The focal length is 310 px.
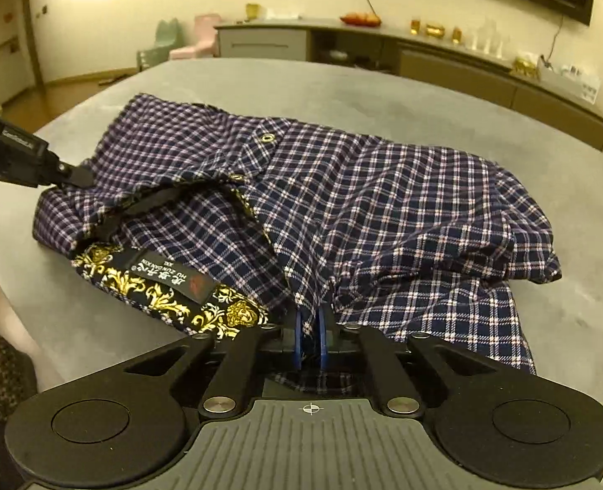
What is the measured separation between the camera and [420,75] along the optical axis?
3.958 ft

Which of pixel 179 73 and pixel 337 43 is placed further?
pixel 337 43

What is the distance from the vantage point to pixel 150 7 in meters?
1.81

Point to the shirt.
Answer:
(350, 215)

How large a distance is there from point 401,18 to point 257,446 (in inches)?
74.07

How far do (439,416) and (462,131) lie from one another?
0.50m

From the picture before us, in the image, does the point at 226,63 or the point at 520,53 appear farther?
the point at 520,53

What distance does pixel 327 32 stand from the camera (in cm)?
139.1

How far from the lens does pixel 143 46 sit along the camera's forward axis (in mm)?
2116

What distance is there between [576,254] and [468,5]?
5.230 ft

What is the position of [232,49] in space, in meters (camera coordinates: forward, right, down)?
(1.556, -0.415, -1.151)

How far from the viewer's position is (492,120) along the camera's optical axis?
475 mm

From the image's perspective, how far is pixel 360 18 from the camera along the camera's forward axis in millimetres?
1322

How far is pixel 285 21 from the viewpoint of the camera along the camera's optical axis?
4.838ft

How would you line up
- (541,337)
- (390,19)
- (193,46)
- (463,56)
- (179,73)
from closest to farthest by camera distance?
(541,337), (179,73), (463,56), (390,19), (193,46)

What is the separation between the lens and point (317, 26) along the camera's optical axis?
130.9 cm

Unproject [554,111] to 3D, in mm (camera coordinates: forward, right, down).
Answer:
(972, 1139, -621)

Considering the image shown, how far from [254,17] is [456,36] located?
1.25 m
